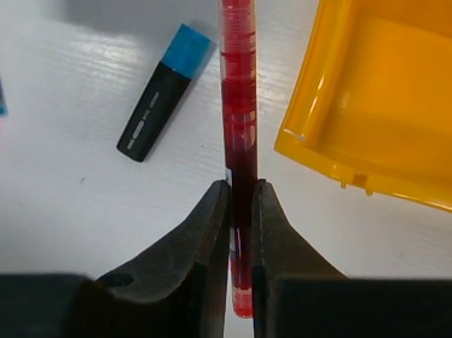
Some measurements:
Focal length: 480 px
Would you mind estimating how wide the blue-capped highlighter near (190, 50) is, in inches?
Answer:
1.0 in
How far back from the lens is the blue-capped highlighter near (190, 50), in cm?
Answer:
33.7 cm
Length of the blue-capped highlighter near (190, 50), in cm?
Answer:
10.2 cm
